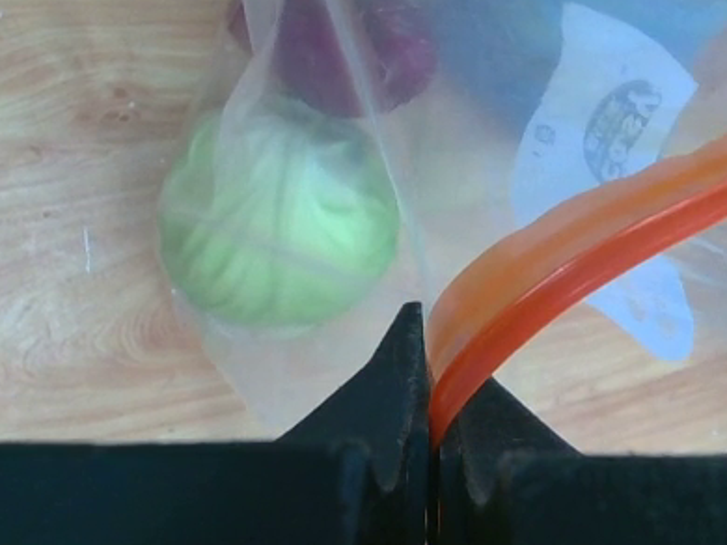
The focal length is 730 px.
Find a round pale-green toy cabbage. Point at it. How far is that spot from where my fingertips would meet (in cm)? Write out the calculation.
Where the fingertips would meet: pixel (432, 326), depth ≈ 14.9 cm
Round pale-green toy cabbage: pixel (278, 211), depth ≈ 34.9 cm
Forward = object depth - fingertip depth = 34.9 - 14.9 = 20.0 cm
Right of the fingertips ≈ -7.5 cm
Down from the fingertips ≈ -3.0 cm
Total distance = √(forward² + right² + down²) = √(20.0² + (-7.5)² + (-3.0)²) = 21.6 cm
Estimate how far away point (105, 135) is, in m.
0.33
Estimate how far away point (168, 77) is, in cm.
33.8
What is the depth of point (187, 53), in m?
0.34
